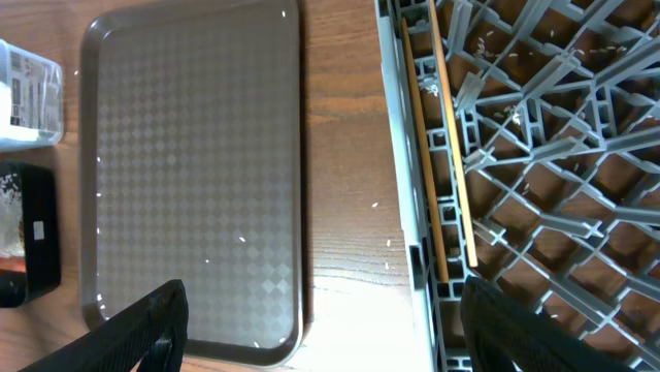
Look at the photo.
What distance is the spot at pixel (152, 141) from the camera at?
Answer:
0.408 m
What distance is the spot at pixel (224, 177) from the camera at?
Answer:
0.378 m
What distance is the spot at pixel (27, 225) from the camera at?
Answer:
0.418 m
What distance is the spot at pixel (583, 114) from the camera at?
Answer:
0.270 m
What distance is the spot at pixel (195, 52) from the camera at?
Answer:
0.393 m
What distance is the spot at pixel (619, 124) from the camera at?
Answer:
0.263 m
